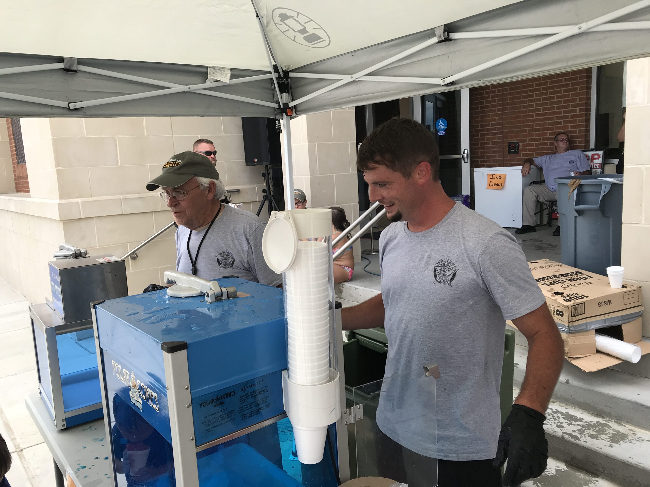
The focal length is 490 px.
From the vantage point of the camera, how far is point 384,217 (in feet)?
23.9

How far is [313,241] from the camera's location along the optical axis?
864 mm

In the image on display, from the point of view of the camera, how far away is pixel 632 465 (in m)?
2.54

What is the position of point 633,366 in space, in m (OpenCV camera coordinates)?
(1.98, 0.79, 3.15)

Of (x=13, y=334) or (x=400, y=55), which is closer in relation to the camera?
(x=400, y=55)

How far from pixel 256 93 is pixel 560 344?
2.22 m

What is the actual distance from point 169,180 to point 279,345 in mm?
1451

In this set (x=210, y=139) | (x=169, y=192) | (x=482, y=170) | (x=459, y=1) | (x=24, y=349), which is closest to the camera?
(x=459, y=1)

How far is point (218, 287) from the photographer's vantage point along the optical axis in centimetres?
111

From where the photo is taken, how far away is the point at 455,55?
2.10 metres

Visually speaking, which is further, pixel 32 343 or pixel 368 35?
pixel 32 343

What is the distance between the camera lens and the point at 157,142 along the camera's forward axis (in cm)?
598

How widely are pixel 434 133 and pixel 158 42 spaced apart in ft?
27.3

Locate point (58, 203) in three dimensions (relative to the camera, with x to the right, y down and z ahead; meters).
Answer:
(-2.87, -0.43, 5.31)

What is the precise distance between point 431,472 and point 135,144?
5.60 meters

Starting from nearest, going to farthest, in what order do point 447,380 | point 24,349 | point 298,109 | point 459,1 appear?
point 447,380 → point 459,1 → point 298,109 → point 24,349

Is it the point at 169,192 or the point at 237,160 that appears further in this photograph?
the point at 237,160

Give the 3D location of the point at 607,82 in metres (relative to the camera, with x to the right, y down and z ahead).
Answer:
(5.10, -2.91, 8.90)

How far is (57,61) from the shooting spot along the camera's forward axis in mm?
2281

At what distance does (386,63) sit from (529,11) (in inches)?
27.4

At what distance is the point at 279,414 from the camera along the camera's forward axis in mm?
1001

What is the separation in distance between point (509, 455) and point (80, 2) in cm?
229

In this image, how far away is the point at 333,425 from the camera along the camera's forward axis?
1045mm
